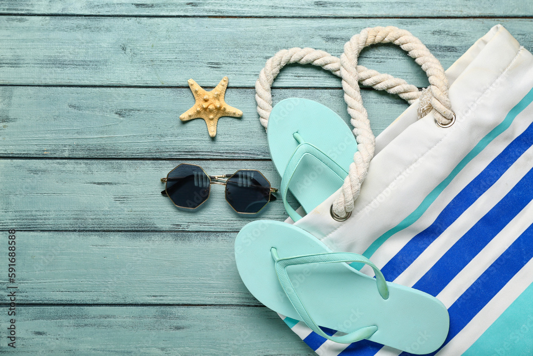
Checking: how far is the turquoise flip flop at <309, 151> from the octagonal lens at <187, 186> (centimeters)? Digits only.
15.7

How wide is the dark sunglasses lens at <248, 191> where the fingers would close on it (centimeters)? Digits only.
5.4

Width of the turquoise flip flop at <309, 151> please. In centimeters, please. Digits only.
9.9

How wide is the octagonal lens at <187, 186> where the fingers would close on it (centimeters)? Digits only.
5.3

